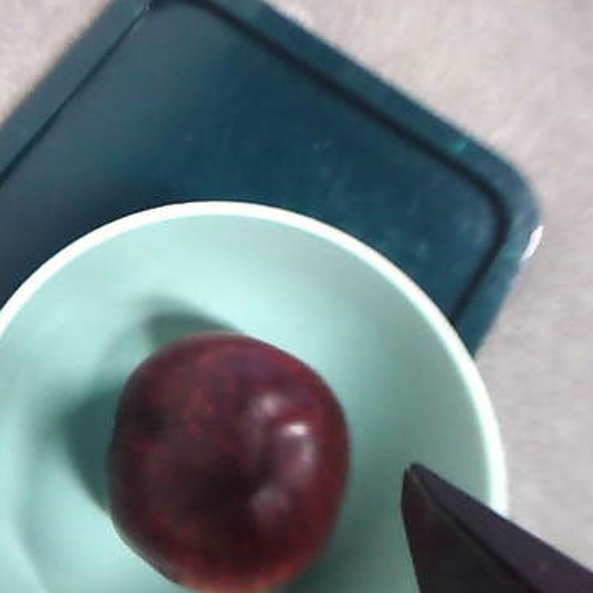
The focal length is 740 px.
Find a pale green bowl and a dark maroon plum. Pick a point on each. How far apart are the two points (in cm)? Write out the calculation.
Pale green bowl: pixel (67, 327), depth ~ 19.2 cm
Dark maroon plum: pixel (229, 463), depth ~ 16.3 cm
Difference in the image plane ~ 5.0 cm
Depth difference = 19.2 - 16.3 = 2.9 cm
Total distance = sqrt(difference in the image plane**2 + depth difference**2) = sqrt(5.0**2 + 2.9**2) = 5.8 cm
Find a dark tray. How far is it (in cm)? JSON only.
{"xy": [278, 115], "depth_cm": 25.7}
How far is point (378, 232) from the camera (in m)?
0.25
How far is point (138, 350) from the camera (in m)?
0.22
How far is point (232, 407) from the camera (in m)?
0.17
